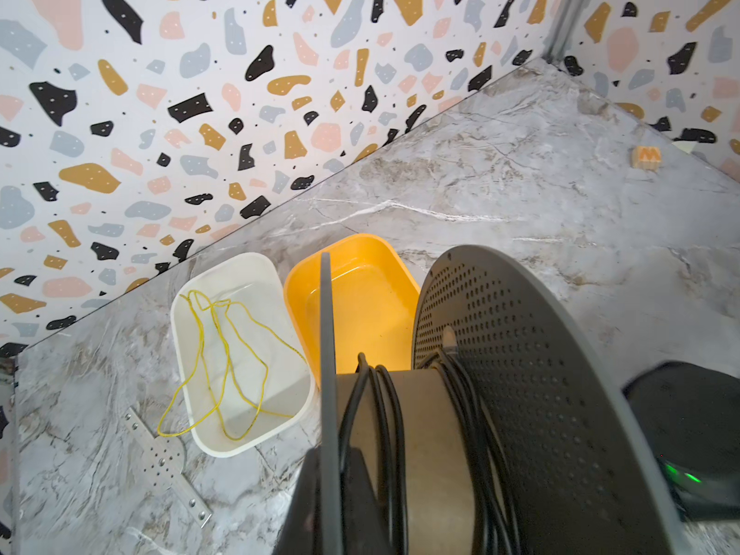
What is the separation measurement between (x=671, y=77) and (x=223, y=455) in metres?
0.85

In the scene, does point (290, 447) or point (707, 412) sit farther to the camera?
point (290, 447)

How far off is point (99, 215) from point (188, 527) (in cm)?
42.0

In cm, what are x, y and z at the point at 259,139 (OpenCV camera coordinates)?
(-17.7, -20.3, 48.6)

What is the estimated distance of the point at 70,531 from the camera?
362 millimetres

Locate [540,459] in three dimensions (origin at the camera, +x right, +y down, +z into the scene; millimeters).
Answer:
(49, 50, 95)

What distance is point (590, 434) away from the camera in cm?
7.8

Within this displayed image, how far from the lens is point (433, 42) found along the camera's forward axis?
54.1 cm

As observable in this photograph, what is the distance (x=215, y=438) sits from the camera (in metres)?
0.37

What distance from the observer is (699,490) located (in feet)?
0.58

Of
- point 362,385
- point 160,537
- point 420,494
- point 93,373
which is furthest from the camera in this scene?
point 93,373

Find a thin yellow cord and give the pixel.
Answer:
[226,355]

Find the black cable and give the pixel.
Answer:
[384, 433]

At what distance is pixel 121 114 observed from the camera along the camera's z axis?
36.0 cm

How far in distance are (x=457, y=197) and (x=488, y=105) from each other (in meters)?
0.21

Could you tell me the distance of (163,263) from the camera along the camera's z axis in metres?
0.54

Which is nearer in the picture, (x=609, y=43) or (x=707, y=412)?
(x=707, y=412)

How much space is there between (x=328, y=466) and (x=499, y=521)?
7.2 cm

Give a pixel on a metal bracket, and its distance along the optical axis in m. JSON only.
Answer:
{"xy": [168, 471], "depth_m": 0.383}

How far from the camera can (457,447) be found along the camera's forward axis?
114 millimetres

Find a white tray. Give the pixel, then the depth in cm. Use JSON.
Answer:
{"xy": [236, 266], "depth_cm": 45.9}

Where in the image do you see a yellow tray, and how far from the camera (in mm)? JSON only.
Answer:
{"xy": [370, 297], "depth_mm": 470}
